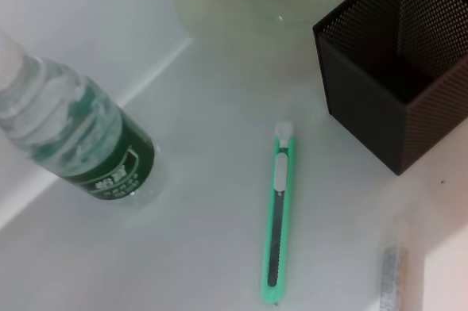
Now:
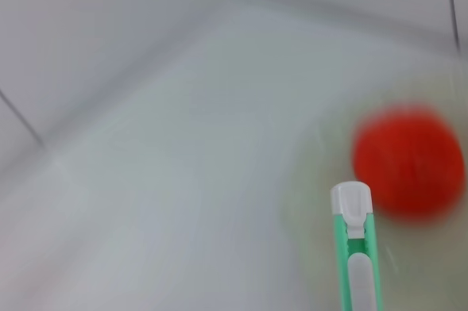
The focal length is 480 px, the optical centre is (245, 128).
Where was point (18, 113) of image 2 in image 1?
out of view
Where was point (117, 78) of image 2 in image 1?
out of view
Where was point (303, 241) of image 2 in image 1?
[195, 21]
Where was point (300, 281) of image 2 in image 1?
[190, 54]
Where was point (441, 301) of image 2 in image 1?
[298, 68]
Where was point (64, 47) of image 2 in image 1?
out of view
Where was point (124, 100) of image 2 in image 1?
out of view
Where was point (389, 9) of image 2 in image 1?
out of view
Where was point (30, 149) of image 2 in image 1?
out of view
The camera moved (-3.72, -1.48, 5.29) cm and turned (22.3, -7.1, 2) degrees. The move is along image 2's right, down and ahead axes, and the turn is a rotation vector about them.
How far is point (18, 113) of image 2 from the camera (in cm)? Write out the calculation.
Same point in image 1: out of view, so can't triangulate
Estimated depth: about 71.0 cm
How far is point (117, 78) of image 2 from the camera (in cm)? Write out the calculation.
Same point in image 1: out of view, so can't triangulate
Estimated depth: about 68.9 cm
